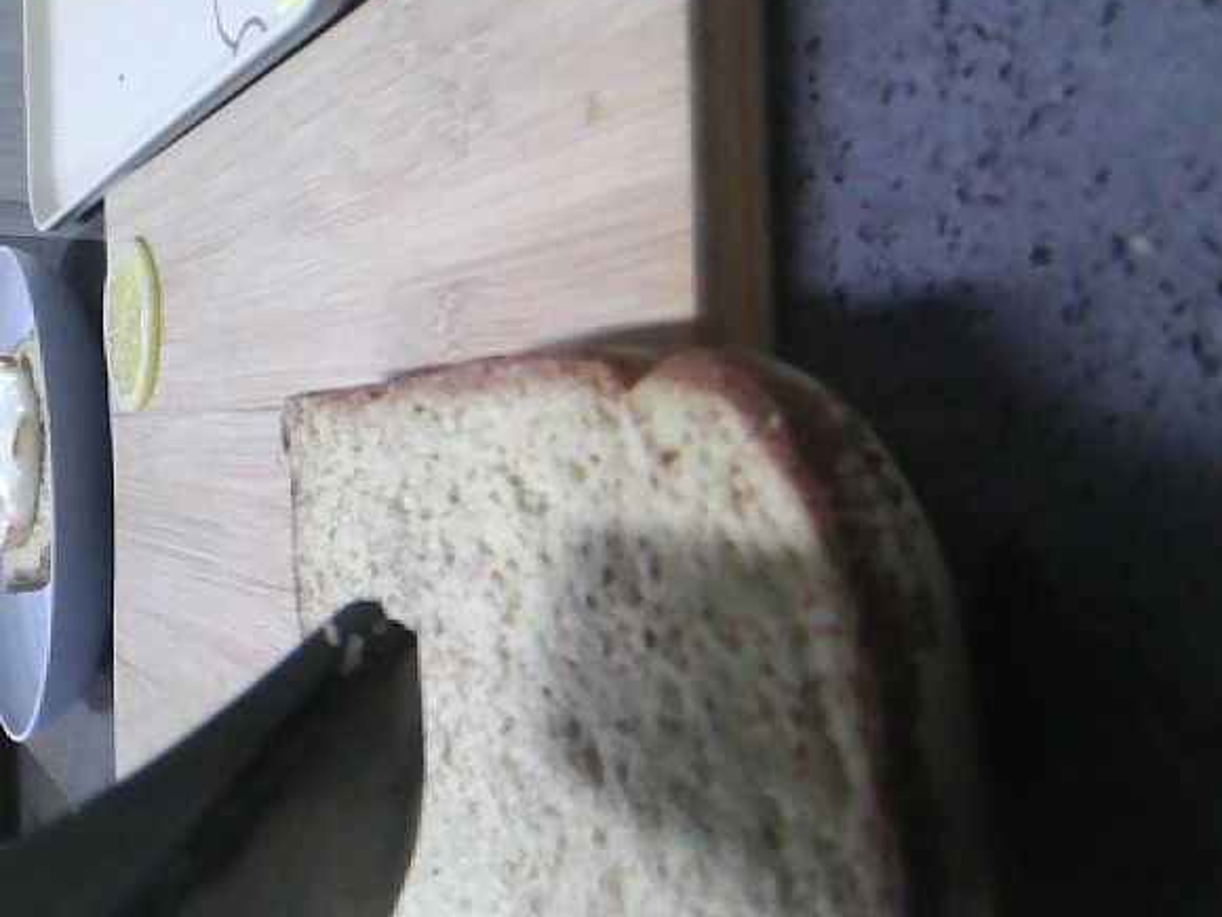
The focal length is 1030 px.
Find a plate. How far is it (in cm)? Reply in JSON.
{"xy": [53, 627], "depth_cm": 41.8}
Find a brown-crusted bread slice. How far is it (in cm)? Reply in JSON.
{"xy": [635, 578], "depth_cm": 12.9}
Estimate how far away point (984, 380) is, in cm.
13.1
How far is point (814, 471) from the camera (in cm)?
11.0
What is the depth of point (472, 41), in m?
0.189
